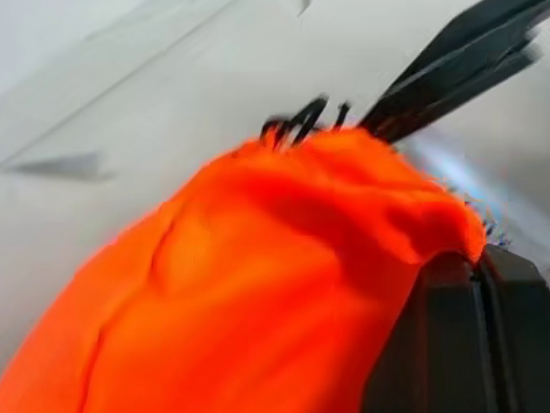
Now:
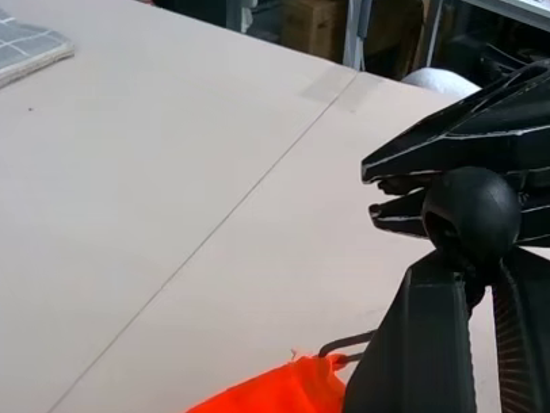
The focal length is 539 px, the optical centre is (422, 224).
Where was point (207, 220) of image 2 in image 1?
out of view
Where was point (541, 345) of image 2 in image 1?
on the gripper
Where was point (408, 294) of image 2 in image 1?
on the gripper
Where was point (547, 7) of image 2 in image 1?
out of view
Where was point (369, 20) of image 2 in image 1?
out of view
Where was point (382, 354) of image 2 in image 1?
on the gripper
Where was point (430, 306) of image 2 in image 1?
on the gripper
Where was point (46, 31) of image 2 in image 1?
out of view
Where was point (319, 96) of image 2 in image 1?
out of view
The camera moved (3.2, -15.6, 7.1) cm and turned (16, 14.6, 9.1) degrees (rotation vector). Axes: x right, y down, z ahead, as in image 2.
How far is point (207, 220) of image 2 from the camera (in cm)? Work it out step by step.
Match in image 1: out of view, so can't triangulate
Estimated depth ≈ 35.0 cm
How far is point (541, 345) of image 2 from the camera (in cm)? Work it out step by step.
Match in image 1: it moves with the camera, so can't triangulate
Estimated depth ≈ 6.9 cm
